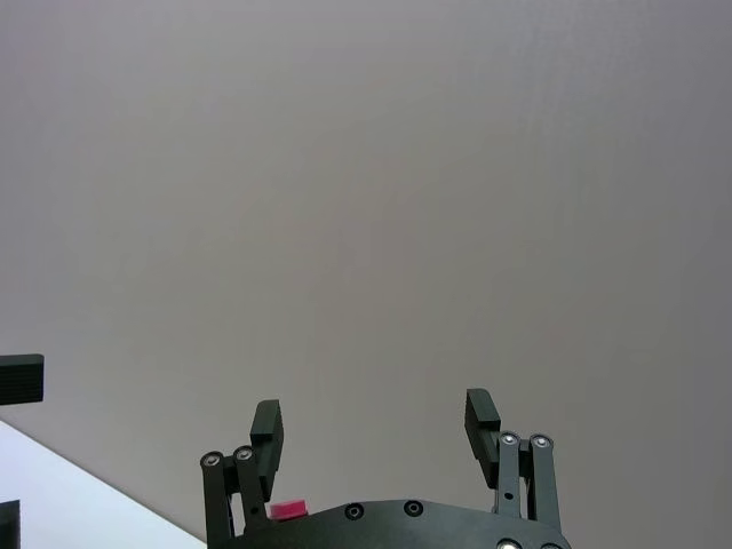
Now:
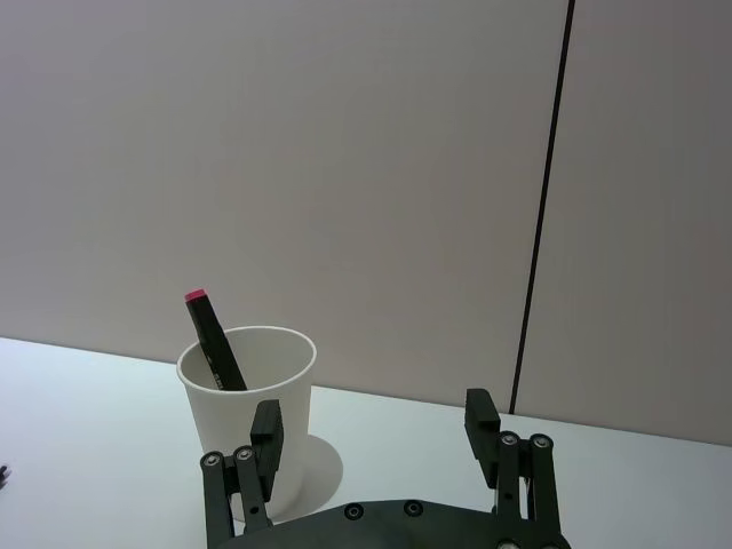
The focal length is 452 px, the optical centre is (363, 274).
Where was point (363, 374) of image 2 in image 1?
out of view
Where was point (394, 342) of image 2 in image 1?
out of view
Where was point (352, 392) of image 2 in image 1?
out of view
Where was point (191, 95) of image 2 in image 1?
[354, 211]
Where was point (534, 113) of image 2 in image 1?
out of view
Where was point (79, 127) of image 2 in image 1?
[213, 225]
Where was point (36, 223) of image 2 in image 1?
[128, 320]
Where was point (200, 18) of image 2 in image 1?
[393, 126]
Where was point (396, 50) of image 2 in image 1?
[674, 199]
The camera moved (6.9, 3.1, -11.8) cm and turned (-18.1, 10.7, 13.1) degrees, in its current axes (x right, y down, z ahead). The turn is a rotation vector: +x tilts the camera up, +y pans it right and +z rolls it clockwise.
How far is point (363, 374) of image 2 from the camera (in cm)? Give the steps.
Same point in image 1: out of view, so can't triangulate
Depth ~ 45.1 cm
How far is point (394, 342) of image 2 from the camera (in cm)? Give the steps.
Same point in image 1: out of view, so can't triangulate
Depth ~ 42.9 cm
